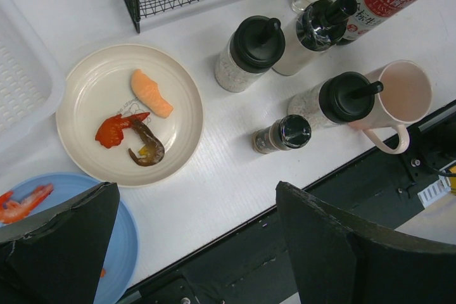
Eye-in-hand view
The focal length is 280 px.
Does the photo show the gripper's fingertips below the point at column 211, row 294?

no

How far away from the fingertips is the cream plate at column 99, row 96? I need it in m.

approx 0.295 metres

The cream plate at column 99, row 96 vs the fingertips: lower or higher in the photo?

higher

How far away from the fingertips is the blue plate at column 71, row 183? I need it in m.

approx 0.283 metres

